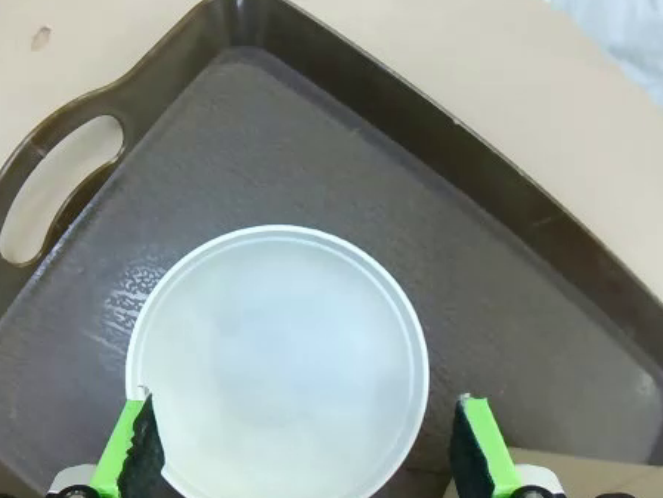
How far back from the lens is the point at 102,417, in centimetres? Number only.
22.3
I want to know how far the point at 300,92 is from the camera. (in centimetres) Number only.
27.0
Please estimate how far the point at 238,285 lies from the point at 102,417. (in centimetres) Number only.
9.3
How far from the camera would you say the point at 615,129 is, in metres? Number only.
0.315
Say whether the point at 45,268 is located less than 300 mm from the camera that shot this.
Yep.
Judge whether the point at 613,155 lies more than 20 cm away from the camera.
Yep.
